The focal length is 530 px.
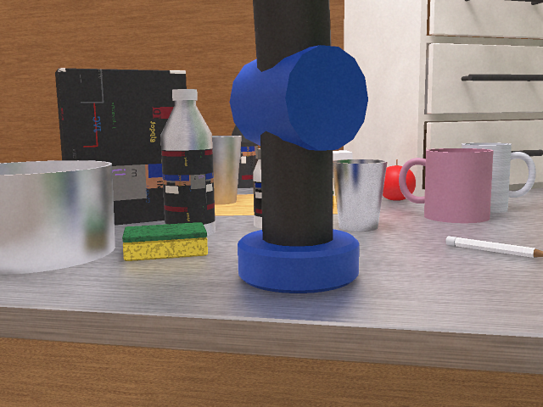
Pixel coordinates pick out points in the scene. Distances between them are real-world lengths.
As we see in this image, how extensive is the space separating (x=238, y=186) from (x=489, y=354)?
2.559ft

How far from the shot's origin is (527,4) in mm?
935

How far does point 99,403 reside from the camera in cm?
184.7

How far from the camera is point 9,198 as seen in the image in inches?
19.41

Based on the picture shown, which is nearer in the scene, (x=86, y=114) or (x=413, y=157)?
(x=86, y=114)

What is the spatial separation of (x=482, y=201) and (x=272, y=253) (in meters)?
0.39

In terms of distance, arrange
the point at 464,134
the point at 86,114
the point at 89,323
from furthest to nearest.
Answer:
the point at 464,134 > the point at 86,114 > the point at 89,323

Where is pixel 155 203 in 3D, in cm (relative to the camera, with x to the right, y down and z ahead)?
(-16.3, -0.1, 75.0)

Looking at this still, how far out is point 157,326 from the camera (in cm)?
40.0

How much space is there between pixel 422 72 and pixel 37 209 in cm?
66.3

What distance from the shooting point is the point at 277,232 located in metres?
0.46

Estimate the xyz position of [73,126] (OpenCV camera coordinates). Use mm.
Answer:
(-257, -99, 690)

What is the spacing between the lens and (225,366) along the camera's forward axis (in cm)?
210.1

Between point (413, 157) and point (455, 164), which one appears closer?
point (455, 164)

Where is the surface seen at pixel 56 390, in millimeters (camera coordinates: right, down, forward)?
(-783, 681, 1939)

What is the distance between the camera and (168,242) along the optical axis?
0.55 meters

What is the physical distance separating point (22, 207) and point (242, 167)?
61.8 cm

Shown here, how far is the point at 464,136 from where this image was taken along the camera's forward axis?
0.94 metres

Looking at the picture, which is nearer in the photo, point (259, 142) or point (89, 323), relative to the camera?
point (89, 323)

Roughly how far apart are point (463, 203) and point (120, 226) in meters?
0.46

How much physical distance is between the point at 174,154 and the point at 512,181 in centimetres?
65.9

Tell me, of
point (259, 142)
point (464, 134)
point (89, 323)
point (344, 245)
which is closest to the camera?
point (89, 323)

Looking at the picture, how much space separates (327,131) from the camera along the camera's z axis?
428 millimetres
